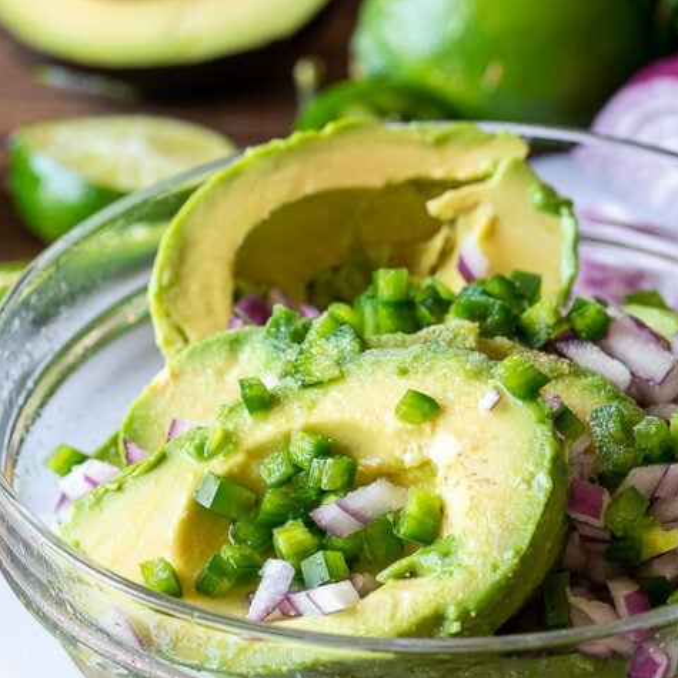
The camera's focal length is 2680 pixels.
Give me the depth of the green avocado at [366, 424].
17.5 in
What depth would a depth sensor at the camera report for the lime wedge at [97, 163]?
25.4 in
